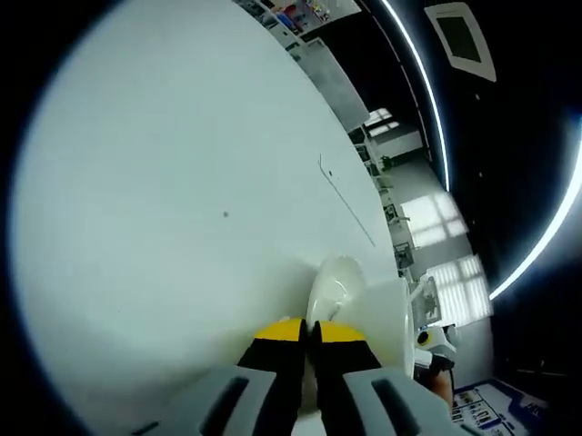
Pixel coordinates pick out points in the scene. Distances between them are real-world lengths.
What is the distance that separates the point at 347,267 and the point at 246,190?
0.366ft

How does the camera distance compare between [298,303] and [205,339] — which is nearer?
[205,339]

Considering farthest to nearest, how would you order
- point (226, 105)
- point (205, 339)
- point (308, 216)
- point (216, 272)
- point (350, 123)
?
point (350, 123), point (308, 216), point (226, 105), point (216, 272), point (205, 339)

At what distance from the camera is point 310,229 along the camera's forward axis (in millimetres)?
215

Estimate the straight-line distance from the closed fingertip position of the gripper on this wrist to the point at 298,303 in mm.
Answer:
34

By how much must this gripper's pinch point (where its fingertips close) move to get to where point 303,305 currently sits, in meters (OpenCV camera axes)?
(0.000, 0.013, 0.036)

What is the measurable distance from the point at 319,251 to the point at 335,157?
0.293m

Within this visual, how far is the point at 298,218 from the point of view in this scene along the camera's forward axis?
0.654ft

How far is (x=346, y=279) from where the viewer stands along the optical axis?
0.171m

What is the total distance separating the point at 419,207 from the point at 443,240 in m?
1.233

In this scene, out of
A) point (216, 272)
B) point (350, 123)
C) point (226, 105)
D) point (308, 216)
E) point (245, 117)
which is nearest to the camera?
point (216, 272)

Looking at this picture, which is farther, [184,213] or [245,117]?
[245,117]

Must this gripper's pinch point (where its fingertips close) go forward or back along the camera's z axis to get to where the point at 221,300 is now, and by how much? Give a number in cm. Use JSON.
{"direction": "back", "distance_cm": 2.6}

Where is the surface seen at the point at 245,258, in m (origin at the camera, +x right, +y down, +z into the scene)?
(-0.041, 0.017, 0.124)

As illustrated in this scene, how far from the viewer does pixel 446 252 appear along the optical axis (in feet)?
12.861

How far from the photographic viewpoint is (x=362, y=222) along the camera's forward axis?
0.444 meters

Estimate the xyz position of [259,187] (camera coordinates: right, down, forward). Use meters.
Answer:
(-0.040, -0.039, 0.159)

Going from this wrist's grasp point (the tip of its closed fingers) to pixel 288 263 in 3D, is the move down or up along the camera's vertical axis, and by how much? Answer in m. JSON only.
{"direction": "up", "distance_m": 0.024}

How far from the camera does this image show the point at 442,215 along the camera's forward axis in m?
4.356

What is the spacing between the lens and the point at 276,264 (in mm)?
149

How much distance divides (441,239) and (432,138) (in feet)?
9.167

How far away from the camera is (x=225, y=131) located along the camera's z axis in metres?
0.139

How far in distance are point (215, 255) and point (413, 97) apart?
5.990m

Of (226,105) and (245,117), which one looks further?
(245,117)

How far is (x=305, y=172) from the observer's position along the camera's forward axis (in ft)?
0.825

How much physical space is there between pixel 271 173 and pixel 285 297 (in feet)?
0.381

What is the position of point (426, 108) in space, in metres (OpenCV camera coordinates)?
(2.967, -3.068, 3.279)
